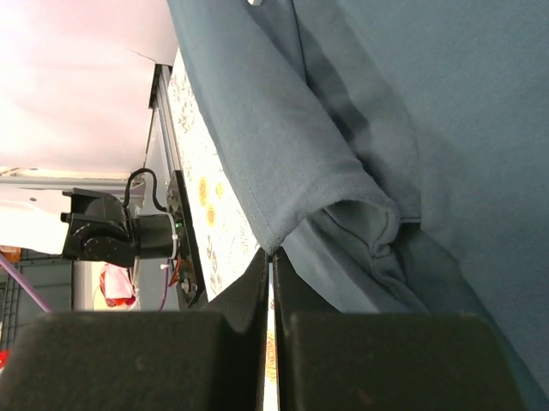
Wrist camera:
- Determine the additional camera distance of the spot at pixel column 86, row 162 over the spot at pixel column 140, row 80.
- 11.1 cm
- Between the spot at pixel column 60, row 346 and the spot at pixel column 460, row 88, what's the distance?
- 14.8 cm
- Tell me the distance from the viewpoint to the spot at pixel column 460, row 88.
- 13.0 cm
- Distance of the spot at pixel column 60, row 346 from the lens?
- 3.2 cm
- How far does the spot at pixel column 291, row 14 lie from the point of view of this shot?
- 22.1 cm
- Tell me the distance from the viewpoint to the spot at pixel column 383, row 167.
- 15.4 cm
- I'm wondering how far the spot at pixel column 291, row 14 is from the spot at pixel column 84, row 224.
- 31.8 cm
- Range to the spot at pixel column 84, row 224?
- 38.4 cm
